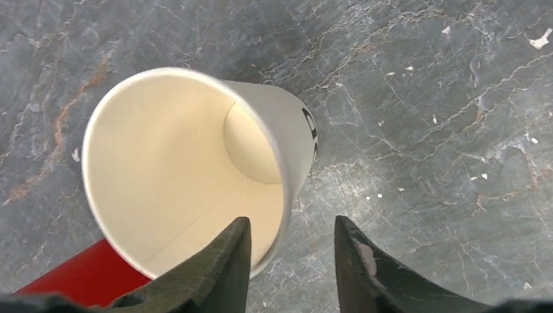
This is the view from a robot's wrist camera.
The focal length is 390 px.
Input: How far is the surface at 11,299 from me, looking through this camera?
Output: ~3.5 centimeters
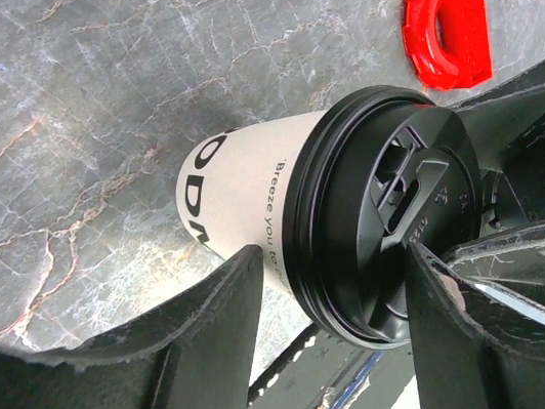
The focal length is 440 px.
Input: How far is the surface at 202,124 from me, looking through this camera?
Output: ~22.2 centimeters
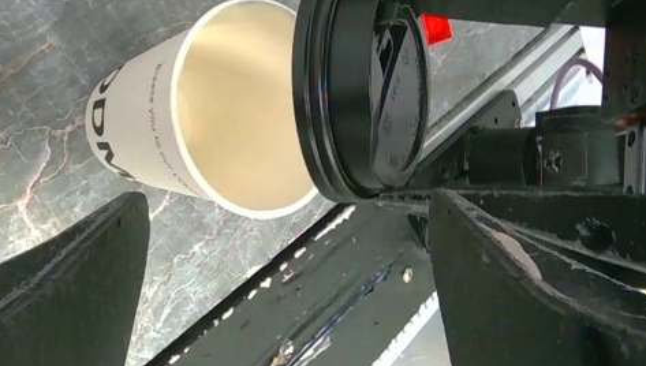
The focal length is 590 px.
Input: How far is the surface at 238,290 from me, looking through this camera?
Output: ~36.9 centimeters
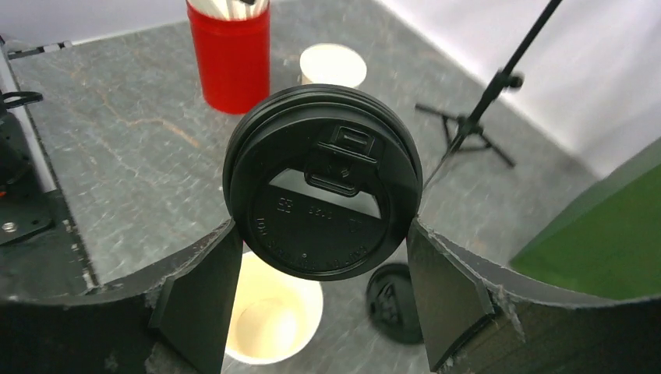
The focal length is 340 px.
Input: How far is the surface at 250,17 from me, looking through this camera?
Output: ~40.7 centimeters
